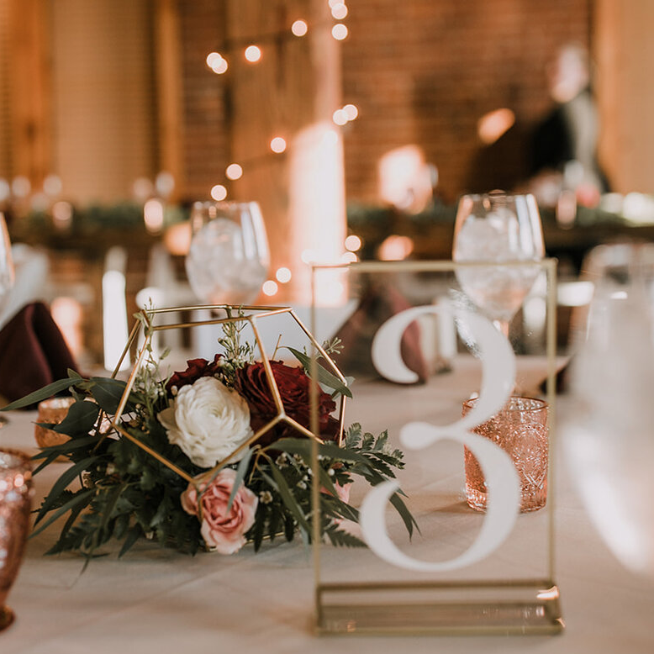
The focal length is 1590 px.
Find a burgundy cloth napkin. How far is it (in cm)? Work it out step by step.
Location: (29, 353)
Edge pixels: (9, 403), (47, 307)
Size in the image = sqrt((47 - 9)**2 + (403 - 307)**2) = 103 px
Physical size ~ 8.6 cm
Distance = focal length * physical size / size in the image = 1590 * 8.6 / 103 = 132.8 cm
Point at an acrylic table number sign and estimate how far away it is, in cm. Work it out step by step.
Location: (442, 456)
Edge pixels: (442, 633), (447, 262)
Size in the image = sqrt((447 - 442)**2 + (633 - 262)**2) = 371 px
Physical size ~ 21.0 cm
Distance = focal length * physical size / size in the image = 1590 * 21.0 / 371 = 90.0 cm
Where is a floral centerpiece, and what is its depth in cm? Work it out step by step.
Location: (209, 448)
Edge pixels: (39, 463), (383, 436)
Size in the image = sqrt((383 - 39)**2 + (463 - 436)**2) = 345 px
Physical size ~ 19.7 cm
Distance = focal length * physical size / size in the image = 1590 * 19.7 / 345 = 90.8 cm
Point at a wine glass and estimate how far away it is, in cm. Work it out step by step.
Location: (498, 247)
Edge pixels: (498, 192), (504, 335)
Size in the image = sqrt((504 - 498)**2 + (335 - 192)**2) = 143 px
Physical size ~ 10.7 cm
Distance = focal length * physical size / size in the image = 1590 * 10.7 / 143 = 119.0 cm
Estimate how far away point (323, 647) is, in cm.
80.9
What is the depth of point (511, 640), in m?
0.808
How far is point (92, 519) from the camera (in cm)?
89.0
